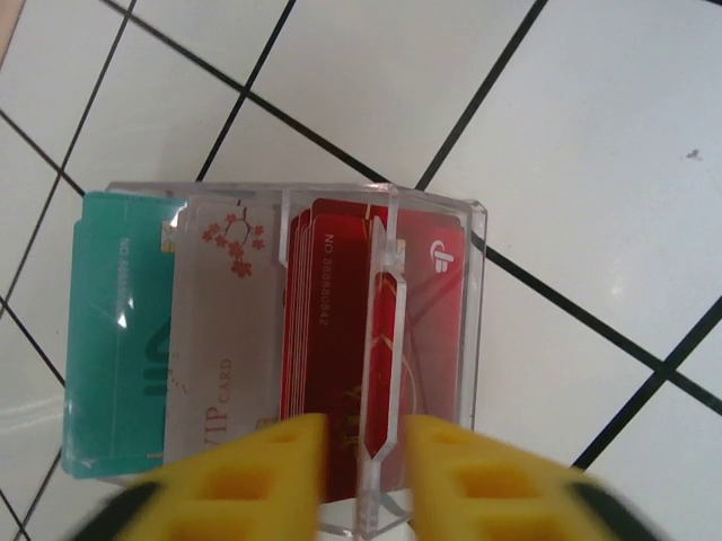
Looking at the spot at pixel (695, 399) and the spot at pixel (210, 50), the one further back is the spot at pixel (210, 50).
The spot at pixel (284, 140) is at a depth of 19.6 centimetres.
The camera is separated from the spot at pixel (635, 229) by 13.9 centimetres.
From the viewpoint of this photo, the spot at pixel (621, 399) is 14.0 centimetres away.
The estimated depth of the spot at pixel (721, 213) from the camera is 13.0 centimetres.
